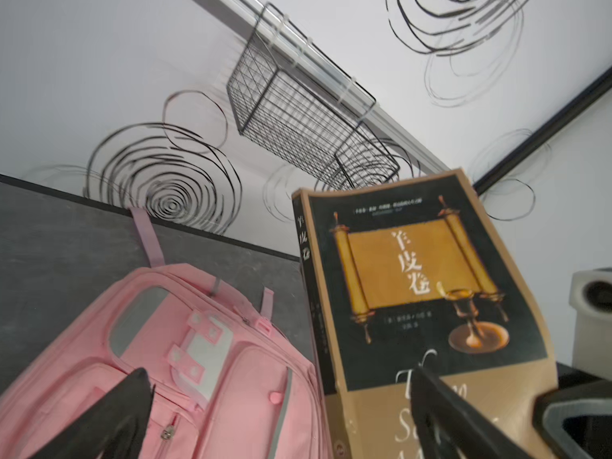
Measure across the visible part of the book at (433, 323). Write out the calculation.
True size ≈ 14.8 cm
Endpoints: (315, 341), (538, 308)
Size in pixels = √((538 − 315)² + (341 − 308)²) = 225 px
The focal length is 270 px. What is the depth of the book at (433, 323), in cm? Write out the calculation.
Depth = focal length × true size / size in pixels = 270 × 14.8 / 225 = 17.8 cm
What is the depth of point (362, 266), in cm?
19.1
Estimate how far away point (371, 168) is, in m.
0.689
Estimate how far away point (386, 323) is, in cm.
17.3
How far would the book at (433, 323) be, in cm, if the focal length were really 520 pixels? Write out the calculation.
Depth = focal length × true size / size in pixels = 520 × 14.8 / 225 = 34.2 cm
